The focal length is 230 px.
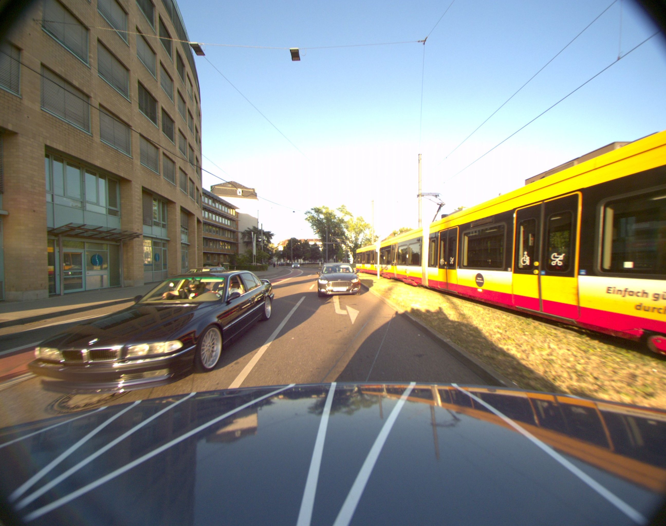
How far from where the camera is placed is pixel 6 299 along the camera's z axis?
950 centimetres

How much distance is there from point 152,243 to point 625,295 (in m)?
23.5

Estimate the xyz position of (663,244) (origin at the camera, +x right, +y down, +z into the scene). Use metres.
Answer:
(6.90, -0.44, 4.91)

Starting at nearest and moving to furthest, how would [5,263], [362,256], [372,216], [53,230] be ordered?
[5,263] < [53,230] < [362,256] < [372,216]

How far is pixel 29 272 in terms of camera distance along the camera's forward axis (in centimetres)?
970

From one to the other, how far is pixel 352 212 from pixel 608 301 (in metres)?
76.0

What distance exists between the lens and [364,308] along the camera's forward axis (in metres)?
8.03

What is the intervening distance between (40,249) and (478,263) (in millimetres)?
18809

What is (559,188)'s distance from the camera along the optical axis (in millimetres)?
4586

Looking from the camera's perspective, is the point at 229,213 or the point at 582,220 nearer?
the point at 582,220

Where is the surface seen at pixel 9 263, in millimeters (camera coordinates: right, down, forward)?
(-13165, -79, 9469)

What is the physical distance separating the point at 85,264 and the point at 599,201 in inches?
783

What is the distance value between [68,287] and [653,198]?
21.1 meters

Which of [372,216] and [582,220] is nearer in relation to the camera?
[582,220]

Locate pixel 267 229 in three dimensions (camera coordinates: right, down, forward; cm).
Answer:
(-1928, -1041, 6778)

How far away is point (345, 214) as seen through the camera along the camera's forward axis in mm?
78161

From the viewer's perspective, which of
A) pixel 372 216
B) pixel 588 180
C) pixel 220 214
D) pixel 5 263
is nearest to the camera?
pixel 588 180

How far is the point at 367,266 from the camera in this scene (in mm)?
26915

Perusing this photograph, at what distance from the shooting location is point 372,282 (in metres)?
16.6

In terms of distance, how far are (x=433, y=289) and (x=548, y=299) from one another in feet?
18.4

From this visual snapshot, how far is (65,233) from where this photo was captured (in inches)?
438

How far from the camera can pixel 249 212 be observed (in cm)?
6836

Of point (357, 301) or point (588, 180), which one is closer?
point (588, 180)
